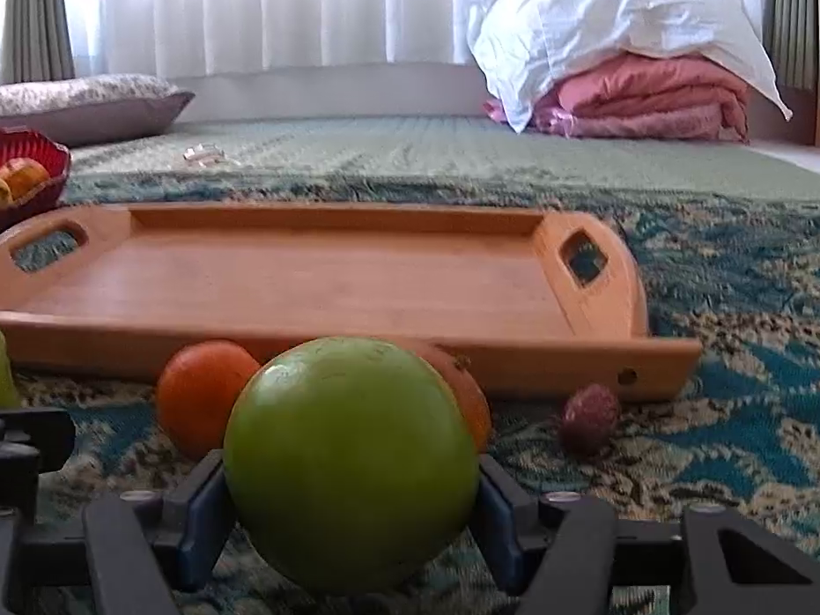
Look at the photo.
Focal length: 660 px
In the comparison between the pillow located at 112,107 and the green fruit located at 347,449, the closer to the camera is the green fruit.
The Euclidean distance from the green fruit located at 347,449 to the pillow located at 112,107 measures 147 cm.
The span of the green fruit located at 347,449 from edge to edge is 5 cm.
